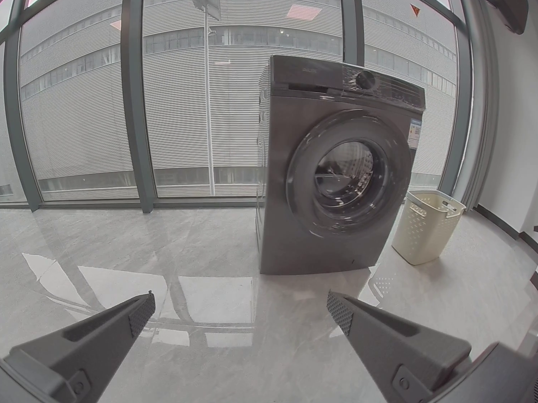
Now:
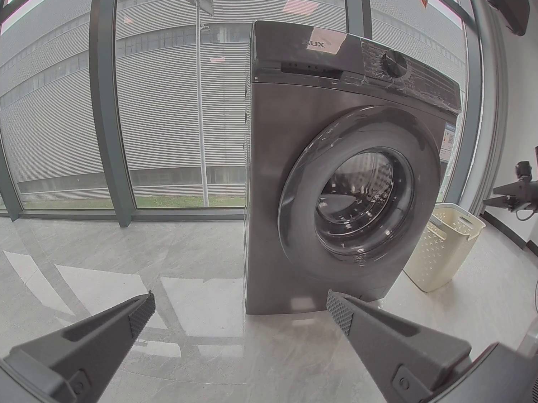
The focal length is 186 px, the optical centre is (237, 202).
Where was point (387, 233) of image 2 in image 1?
[371, 205]
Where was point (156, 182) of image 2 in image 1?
[176, 174]
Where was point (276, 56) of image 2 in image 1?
[285, 80]
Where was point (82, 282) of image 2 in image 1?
[113, 257]
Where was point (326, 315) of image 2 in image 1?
[325, 278]
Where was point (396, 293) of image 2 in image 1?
[385, 264]
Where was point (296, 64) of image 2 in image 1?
[297, 84]
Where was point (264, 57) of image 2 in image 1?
[278, 81]
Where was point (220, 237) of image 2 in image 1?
[234, 220]
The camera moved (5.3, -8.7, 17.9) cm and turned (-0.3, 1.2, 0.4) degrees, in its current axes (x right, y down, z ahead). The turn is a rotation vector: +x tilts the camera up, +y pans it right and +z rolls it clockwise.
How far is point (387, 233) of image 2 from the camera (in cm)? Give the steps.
In image 1: (371, 205)
Lens distortion: too large to triangulate
Depth by eye ≈ 44.8 cm
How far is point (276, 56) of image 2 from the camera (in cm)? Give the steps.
In image 1: (285, 80)
Lens distortion: too large to triangulate
Depth by eye ≈ 26.4 cm
